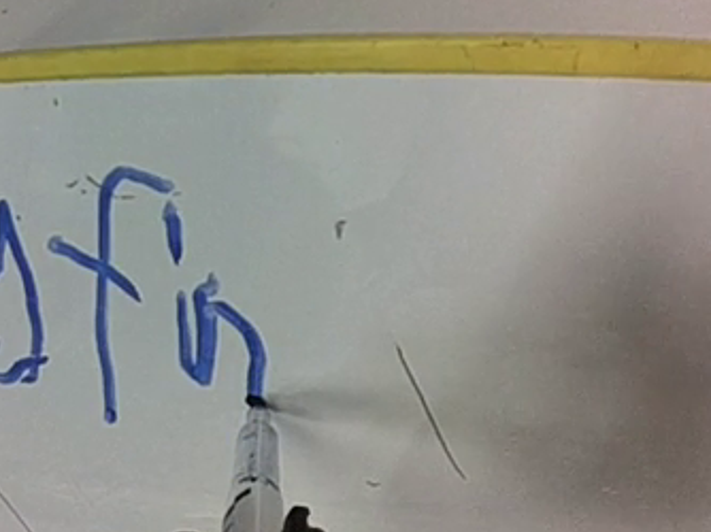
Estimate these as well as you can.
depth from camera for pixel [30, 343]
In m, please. 0.166
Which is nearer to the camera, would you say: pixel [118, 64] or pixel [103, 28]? pixel [118, 64]
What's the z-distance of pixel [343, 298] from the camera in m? 0.137
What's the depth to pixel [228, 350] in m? 0.149
